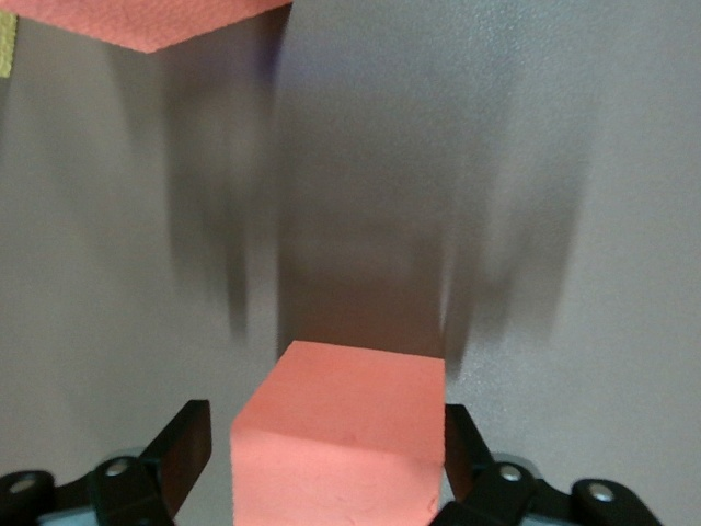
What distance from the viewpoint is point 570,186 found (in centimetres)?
14.2

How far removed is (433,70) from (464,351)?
0.10 metres

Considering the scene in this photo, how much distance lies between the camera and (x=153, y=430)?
208mm

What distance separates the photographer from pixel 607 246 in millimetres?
144

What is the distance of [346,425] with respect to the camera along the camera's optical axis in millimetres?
123

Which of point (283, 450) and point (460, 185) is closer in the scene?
point (283, 450)

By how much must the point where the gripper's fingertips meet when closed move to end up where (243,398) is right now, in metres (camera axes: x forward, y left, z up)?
(0.027, 0.040, 0.003)

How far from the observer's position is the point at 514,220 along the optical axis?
0.486 feet

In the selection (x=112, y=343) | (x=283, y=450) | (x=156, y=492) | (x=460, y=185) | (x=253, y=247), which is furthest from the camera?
(x=112, y=343)

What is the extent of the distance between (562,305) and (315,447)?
0.327ft

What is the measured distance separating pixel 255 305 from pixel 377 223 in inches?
2.45

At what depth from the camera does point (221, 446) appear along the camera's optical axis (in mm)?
202

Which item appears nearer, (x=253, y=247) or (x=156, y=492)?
(x=156, y=492)

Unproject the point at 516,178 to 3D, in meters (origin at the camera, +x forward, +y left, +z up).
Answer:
(0.144, -0.055, 0.031)

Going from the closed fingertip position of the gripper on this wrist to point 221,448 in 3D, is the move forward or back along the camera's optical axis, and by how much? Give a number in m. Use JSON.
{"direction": "forward", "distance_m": 0.038}

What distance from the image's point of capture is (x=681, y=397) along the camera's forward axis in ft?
0.50

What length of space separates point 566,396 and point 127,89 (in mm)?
206

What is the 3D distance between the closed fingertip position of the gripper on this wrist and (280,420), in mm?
44

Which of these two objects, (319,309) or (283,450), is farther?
(319,309)

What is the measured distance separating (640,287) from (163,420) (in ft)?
0.69

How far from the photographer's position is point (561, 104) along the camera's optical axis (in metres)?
0.14

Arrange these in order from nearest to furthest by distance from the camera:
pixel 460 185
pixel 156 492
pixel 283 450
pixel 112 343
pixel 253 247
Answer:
pixel 156 492, pixel 283 450, pixel 460 185, pixel 253 247, pixel 112 343

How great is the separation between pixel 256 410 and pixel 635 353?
5.28 inches

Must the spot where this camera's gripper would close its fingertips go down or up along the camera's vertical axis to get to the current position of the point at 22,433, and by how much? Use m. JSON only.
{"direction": "down", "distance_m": 0.027}

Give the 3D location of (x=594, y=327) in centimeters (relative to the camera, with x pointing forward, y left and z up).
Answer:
(15.3, -8.7, -2.1)

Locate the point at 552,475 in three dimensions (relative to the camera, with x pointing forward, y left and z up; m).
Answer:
(0.172, -0.081, -0.085)

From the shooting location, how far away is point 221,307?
0.18 meters
